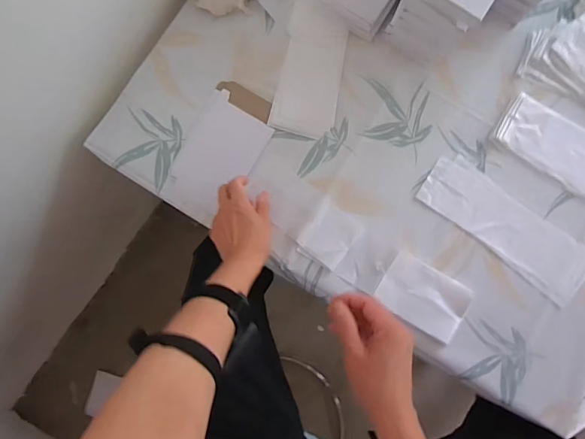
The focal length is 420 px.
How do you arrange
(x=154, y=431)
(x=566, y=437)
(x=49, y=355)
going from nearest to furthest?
(x=154, y=431) → (x=566, y=437) → (x=49, y=355)

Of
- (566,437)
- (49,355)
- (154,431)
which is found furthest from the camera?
(49,355)

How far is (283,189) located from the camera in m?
0.60

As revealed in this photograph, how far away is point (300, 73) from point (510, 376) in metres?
0.52

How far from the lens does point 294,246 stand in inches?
23.33

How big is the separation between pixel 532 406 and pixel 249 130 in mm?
541

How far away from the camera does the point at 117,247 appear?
3.183 ft

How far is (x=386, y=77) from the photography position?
621 mm

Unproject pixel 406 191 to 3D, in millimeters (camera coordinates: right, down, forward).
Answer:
(163, -40, 600)

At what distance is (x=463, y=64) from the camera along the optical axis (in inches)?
24.15

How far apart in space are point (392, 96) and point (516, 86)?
0.18 meters

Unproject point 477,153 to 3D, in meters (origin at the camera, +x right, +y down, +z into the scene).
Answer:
(0.267, -0.095, 0.605)

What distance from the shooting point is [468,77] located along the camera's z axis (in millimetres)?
614

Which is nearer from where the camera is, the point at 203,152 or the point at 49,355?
the point at 203,152

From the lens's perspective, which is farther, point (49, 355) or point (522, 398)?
point (49, 355)

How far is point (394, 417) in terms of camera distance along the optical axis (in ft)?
1.20

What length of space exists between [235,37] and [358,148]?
0.802ft

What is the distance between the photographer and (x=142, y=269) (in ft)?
3.31

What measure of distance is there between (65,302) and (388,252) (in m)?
0.71

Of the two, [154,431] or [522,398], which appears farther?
[522,398]

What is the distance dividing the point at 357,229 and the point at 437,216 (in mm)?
116

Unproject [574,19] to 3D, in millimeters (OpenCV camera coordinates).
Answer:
(408, -290, 609)

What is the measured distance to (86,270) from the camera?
2.973 feet
